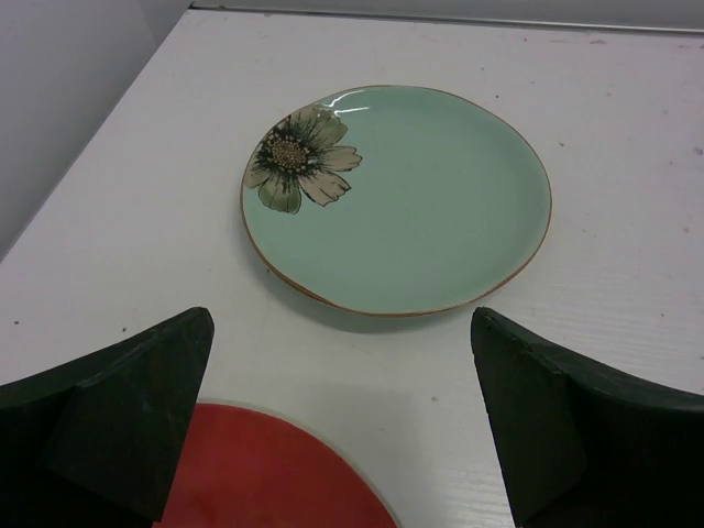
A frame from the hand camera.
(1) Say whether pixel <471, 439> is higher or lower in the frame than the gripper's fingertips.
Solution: lower
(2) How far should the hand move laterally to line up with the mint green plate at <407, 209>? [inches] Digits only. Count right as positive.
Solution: +1.7
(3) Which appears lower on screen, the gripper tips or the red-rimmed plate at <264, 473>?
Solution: the red-rimmed plate at <264, 473>
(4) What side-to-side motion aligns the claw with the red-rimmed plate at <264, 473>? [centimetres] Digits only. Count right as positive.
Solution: -3.3
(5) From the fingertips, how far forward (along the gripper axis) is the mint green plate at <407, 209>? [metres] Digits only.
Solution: 0.127
